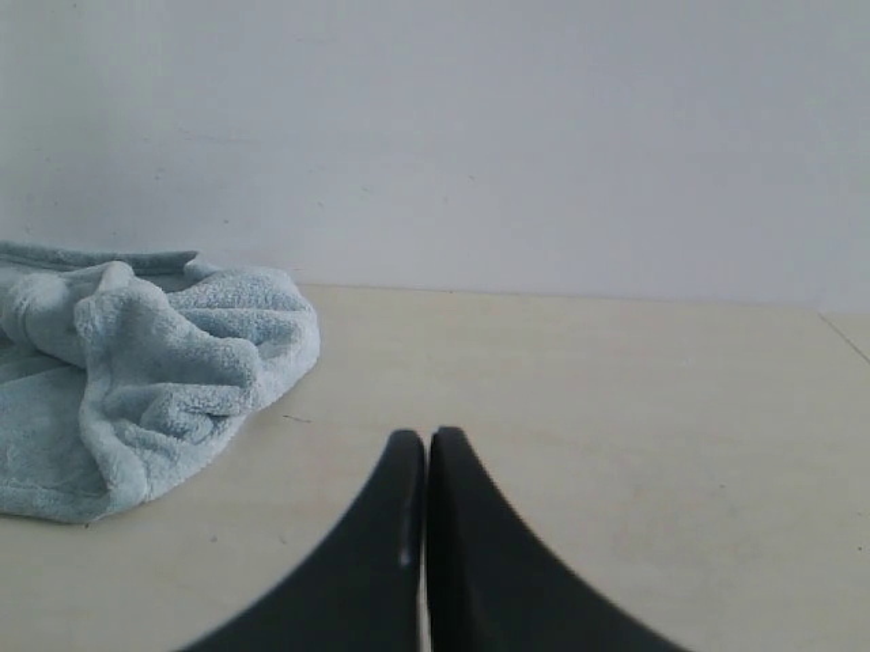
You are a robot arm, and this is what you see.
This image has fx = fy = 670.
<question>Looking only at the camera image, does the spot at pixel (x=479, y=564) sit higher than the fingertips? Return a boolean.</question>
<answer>false</answer>
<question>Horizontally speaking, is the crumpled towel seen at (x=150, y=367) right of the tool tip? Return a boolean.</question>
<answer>false</answer>
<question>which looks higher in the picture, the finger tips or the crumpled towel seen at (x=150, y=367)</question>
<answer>the crumpled towel seen at (x=150, y=367)</answer>
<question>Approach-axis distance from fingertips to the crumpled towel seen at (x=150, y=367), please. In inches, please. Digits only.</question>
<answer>12.4</answer>
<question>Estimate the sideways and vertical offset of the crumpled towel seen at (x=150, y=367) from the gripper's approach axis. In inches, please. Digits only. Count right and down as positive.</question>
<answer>-7.4, 5.2</answer>
